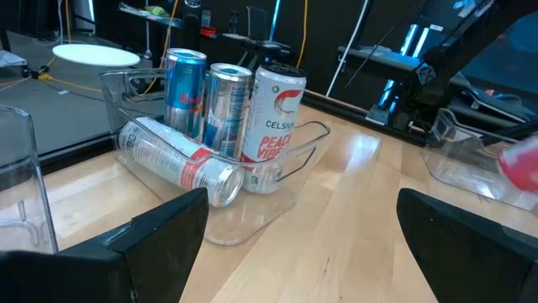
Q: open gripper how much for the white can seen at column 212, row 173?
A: ~5.3 cm
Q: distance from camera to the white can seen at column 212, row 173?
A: ~29.2 cm
